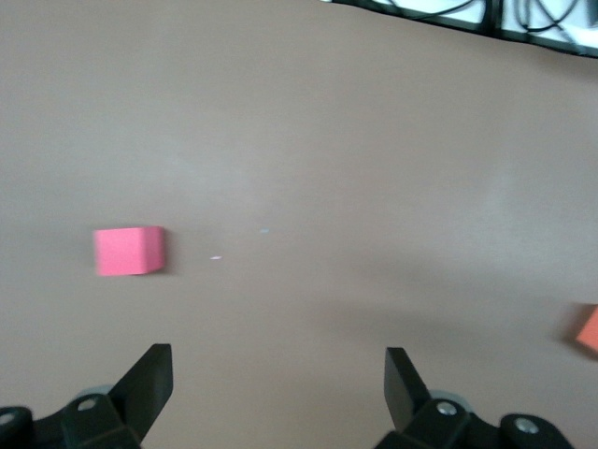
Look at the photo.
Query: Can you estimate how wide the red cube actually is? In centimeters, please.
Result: 6.1
